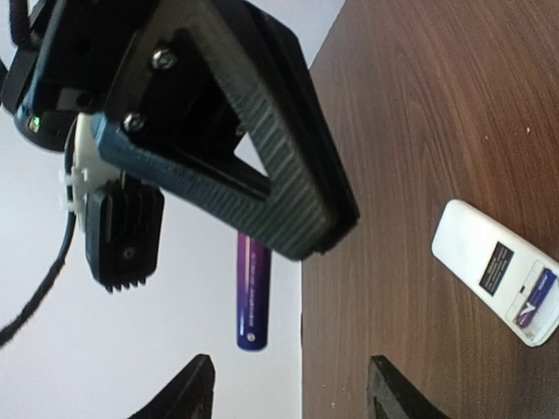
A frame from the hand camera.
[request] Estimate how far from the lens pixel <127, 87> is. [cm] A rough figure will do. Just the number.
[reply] 7
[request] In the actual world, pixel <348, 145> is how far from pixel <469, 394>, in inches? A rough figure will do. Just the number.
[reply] 15
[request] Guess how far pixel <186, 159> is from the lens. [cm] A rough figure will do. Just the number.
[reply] 7
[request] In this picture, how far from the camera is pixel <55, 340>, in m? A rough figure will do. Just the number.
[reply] 0.50
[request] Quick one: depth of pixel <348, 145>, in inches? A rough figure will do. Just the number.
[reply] 18
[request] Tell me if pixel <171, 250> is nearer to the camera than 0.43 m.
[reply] no
